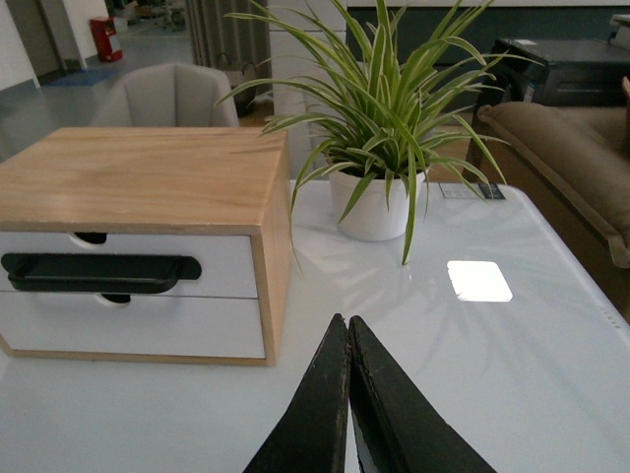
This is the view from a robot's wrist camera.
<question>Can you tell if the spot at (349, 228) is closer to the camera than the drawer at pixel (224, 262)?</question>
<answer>no</answer>
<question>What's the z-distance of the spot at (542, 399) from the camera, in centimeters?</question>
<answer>46 centimeters</answer>
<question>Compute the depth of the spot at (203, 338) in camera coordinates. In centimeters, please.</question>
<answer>46 centimeters</answer>
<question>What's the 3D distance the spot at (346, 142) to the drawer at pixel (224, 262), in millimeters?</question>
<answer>318 millimeters</answer>
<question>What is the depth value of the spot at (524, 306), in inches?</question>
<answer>23 inches</answer>
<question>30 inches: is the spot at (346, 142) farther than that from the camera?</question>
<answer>no</answer>
